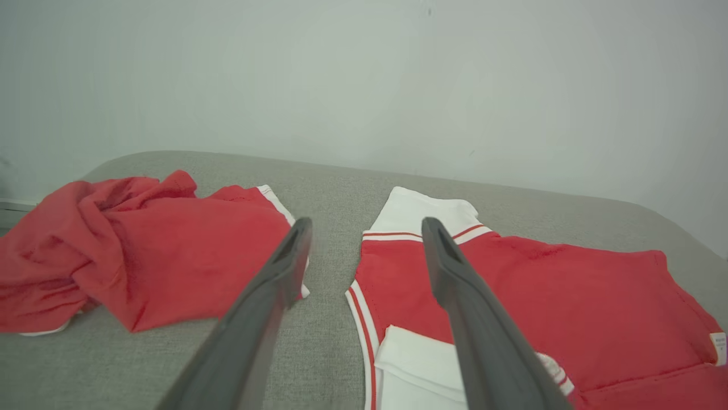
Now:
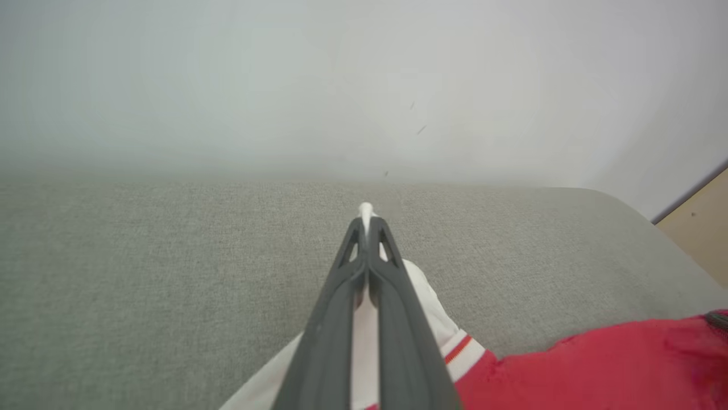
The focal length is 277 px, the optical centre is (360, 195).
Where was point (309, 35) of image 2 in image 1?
[400, 93]
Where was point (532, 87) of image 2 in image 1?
[557, 118]
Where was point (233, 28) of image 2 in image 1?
[360, 91]
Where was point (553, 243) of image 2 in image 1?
[561, 212]
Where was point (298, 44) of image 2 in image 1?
[393, 98]
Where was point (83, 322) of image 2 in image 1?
[319, 196]
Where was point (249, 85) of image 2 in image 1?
[364, 121]
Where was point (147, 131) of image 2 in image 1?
[306, 147]
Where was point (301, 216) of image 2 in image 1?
[397, 180]
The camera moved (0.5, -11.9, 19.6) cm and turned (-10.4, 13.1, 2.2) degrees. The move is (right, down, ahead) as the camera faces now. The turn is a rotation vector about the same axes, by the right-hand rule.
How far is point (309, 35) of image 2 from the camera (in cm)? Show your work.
Match in image 1: (400, 93)
Lens distortion: small
Corrected for the turn = (400, 93) rotated by (10.4, -13.1, -2.2) degrees = (332, 31)
Disparity in x = 332 - 309 = 23 px
Pixels from centre = 332 - 360 = -28 px
Depth = (focal length * move right - pixels from centre * move ahead) / disparity = (277 * 0.5 - (-28) * 19.6) / 23 = (138.5 - (-548.8)) / 23 = 687.3 / 23 = 29.9 cm
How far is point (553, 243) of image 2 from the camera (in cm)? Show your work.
Match in image 1: (561, 212)
Lens distortion: small
Corrected for the turn = (561, 212) rotated by (10.4, -13.1, -2.2) degrees = (477, 157)
Disparity in y = 157 - 243 = -86 px
Pixels from centre = 157 - 195 = -38 px
Depth = (focal length * move down - pixels from centre * move ahead) / disparity = (277 * (-11.9) - (-38) * 19.6) / (-86) = (-3296.3 - (-744.8)) / (-86) = -2551.5 / (-86) = 29.7 cm
